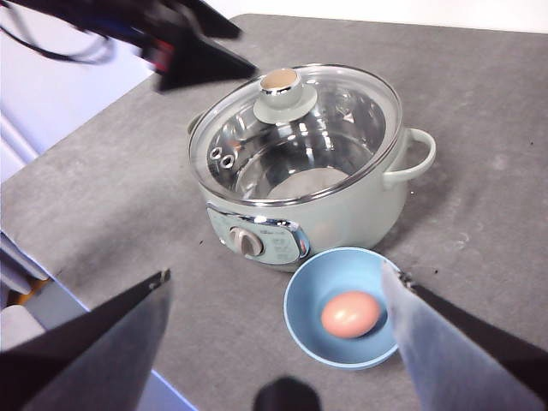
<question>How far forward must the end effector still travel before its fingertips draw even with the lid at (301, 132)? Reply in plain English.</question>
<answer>383mm from the fingertips.</answer>
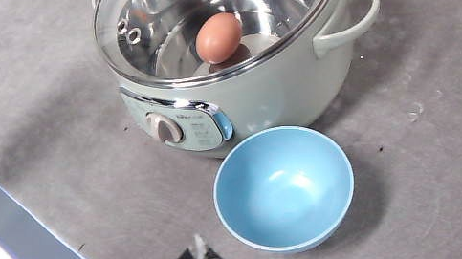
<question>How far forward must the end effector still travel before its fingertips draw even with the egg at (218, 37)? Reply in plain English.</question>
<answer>345mm from the fingertips.</answer>
